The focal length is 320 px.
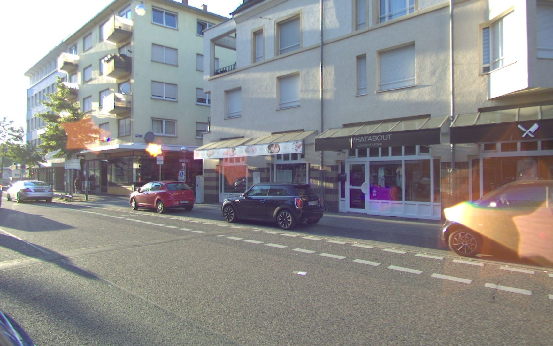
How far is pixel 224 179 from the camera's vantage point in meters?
18.8

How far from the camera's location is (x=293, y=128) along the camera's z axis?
604 inches

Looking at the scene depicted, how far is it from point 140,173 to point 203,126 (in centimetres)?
811

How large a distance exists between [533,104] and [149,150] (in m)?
22.8

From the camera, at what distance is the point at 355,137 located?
11.9 meters

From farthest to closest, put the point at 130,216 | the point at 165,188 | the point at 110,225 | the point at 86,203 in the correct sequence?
the point at 86,203 → the point at 165,188 → the point at 130,216 → the point at 110,225

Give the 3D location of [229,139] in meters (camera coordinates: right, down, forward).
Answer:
(-2.75, -1.92, 18.46)

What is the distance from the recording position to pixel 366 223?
11.1 metres

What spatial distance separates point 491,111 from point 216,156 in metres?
12.0

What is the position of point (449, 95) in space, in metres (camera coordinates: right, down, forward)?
(5.97, -2.58, 11.20)

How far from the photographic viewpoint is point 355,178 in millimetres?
14954

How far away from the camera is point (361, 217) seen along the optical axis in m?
12.6

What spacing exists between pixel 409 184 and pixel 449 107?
3034 millimetres

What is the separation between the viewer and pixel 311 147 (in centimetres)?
1466

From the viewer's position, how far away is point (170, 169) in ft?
105

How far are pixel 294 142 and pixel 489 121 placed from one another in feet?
22.6

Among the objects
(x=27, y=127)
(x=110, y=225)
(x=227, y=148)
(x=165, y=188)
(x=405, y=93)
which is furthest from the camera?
(x=27, y=127)

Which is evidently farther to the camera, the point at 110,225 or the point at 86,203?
the point at 86,203

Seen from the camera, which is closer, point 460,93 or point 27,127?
point 460,93

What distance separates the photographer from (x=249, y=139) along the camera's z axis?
56.6 feet

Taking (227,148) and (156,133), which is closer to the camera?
(227,148)

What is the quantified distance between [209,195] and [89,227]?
9.90m

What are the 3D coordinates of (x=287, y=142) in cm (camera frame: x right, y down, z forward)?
(55, -150, 1594)
